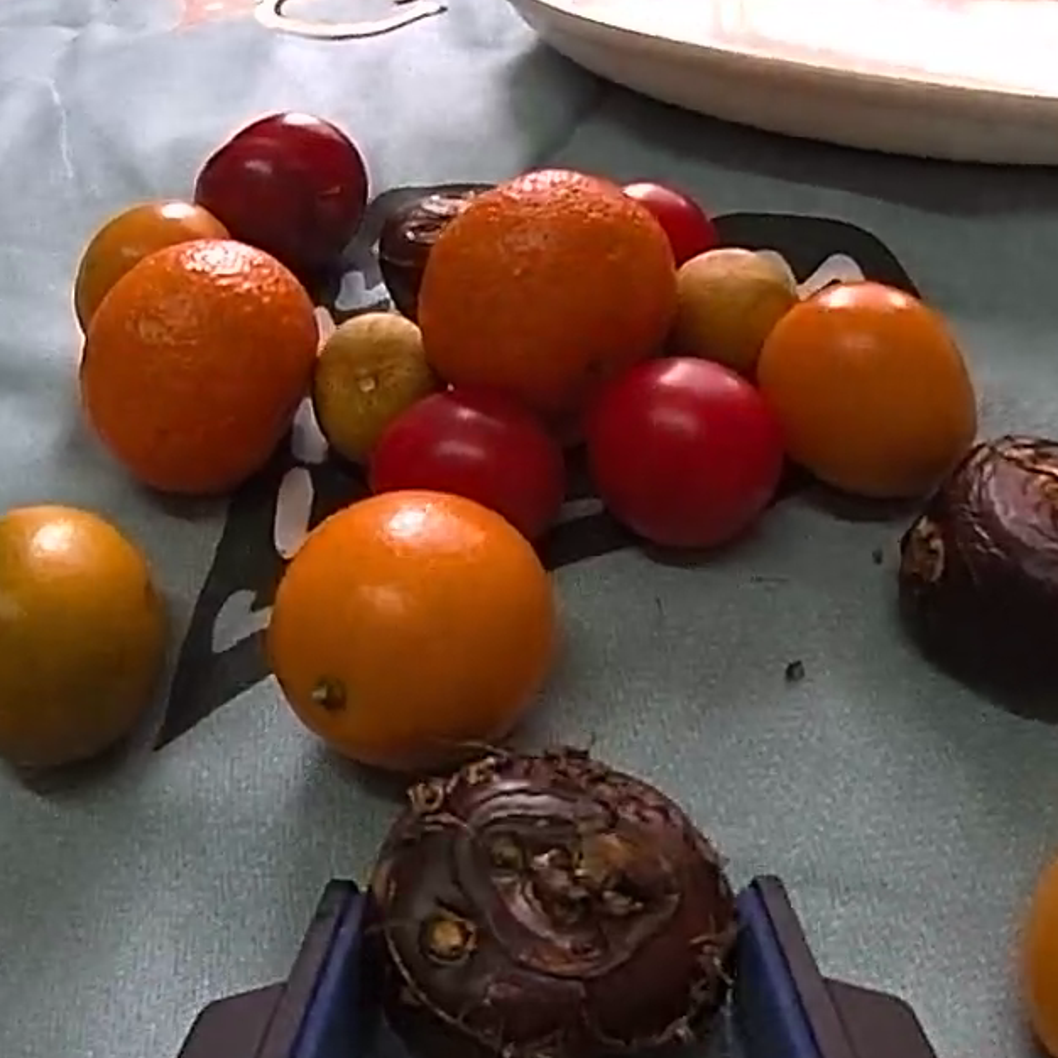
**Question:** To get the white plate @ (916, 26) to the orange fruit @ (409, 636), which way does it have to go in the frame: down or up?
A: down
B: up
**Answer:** A: down

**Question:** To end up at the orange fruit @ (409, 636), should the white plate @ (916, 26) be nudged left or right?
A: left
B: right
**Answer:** A: left

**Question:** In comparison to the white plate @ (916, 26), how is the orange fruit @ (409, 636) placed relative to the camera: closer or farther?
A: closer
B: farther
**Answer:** A: closer

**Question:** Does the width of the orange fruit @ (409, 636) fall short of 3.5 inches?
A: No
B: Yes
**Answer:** B: Yes

